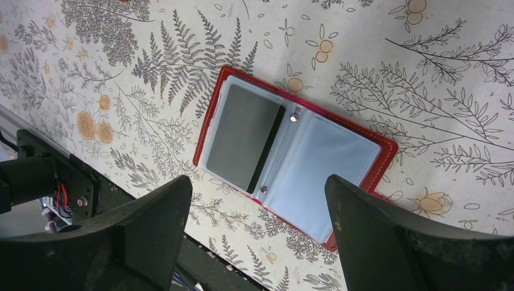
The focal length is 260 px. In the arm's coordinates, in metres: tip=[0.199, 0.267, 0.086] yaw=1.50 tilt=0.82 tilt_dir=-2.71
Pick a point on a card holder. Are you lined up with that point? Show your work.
Card holder: at (295, 145)
Going straight down, the gripper lands at: (300, 156)
Gap right in the picture ≈ -0.005 m
Gap up in the picture ≈ 0.009 m
Picture right, in the arm's axes = (cos(yaw), sin(yaw)) = (cos(1.50), sin(1.50)) = (0.071, 0.997)
Picture up, in the arm's axes = (-sin(yaw), cos(yaw)) = (-0.997, 0.071)
Move = gap right × picture right + gap up × picture up = -0.005 × (0.071, 0.997) + 0.009 × (-0.997, 0.071) = (-0.009, -0.004) m
Goal = tip + move = (0.199, 0.267) + (-0.009, -0.004) = (0.190, 0.263) m
Distance to move = √((-0.009)² + (-0.004)²) = 0.010 m
Lined up (within 0.02 m)? 0.010 < 0.02, so yes
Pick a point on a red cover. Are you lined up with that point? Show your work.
Red cover: at (388, 145)
Going straight down, the gripper lands at: (300, 156)
Gap right in the picture ≈ 0.063 m
Gap up in the picture ≈ 0.013 m
Picture right, in the arm's axes = (cos(yaw), sin(yaw)) = (cos(1.50), sin(1.50)) = (0.071, 0.997)
Picture up, in the arm's axes = (-sin(yaw), cos(yaw)) = (-0.997, 0.071)
Move = gap right × picture right + gap up × picture up = 0.063 × (0.071, 0.997) + 0.013 × (-0.997, 0.071) = (-0.008, 0.064) m
Goal = tip + move = (0.199, 0.267) + (-0.008, 0.064) = (0.191, 0.331) m
Distance to move = √((-0.008)² + 0.064²) = 0.064 m
Lined up (within 0.02 m)? 0.064 ≥ 0.02, so no
